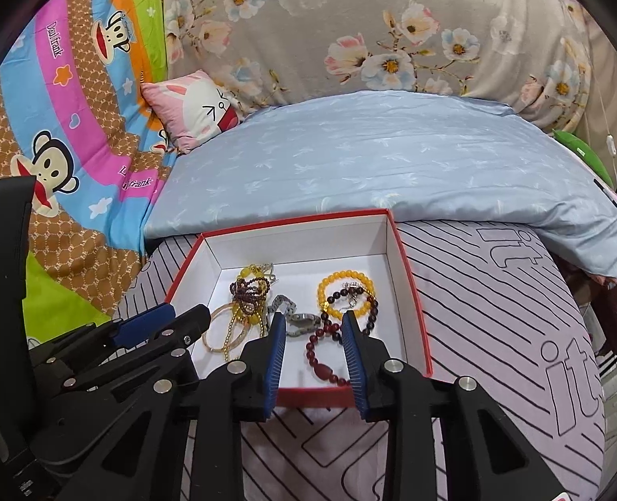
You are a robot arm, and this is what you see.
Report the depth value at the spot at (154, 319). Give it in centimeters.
about 14.0 centimeters
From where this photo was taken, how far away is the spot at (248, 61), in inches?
about 31.3 inches
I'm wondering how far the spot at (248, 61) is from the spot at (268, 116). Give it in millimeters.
about 289 millimeters
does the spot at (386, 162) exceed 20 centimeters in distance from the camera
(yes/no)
yes
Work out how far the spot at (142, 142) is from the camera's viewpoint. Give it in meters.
about 0.615 meters
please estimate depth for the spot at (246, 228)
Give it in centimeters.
about 28.7 centimeters
